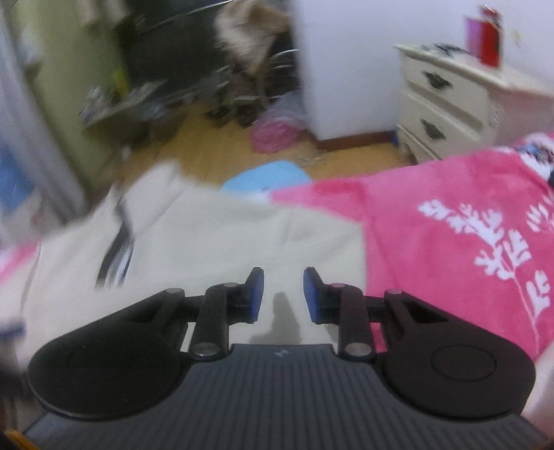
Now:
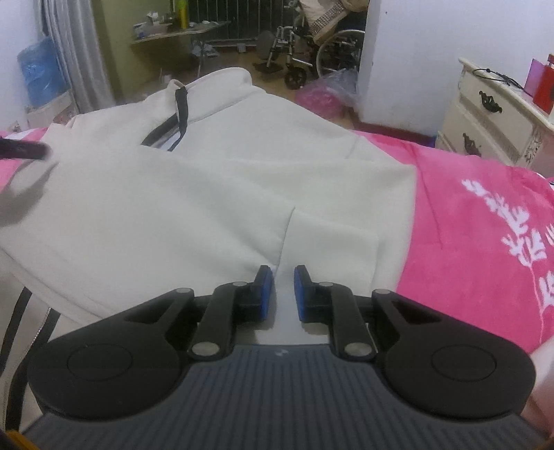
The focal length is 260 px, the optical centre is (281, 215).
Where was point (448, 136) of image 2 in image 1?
[408, 127]
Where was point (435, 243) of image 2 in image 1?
hidden
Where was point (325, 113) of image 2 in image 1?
[283, 143]
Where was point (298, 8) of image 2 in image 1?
[225, 47]
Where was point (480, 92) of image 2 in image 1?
[425, 73]
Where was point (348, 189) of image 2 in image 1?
[291, 279]
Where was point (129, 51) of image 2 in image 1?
[82, 137]
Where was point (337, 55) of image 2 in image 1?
[278, 80]
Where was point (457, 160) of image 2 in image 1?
[410, 177]
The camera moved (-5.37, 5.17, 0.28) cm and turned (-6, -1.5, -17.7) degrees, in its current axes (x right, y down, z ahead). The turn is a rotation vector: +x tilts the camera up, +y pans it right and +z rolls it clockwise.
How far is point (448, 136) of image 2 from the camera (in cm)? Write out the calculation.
Same point in image 1: (408, 127)
Lens distortion: too large to triangulate
Depth by eye ≈ 91.3 cm
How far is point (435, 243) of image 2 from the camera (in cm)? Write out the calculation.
Same point in image 1: hidden, so can't triangulate
Depth by eye ≈ 18.4 cm
